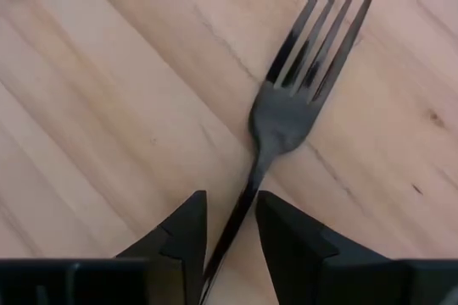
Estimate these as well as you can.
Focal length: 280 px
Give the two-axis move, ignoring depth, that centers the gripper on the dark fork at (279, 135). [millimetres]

right: 14, then up: 28

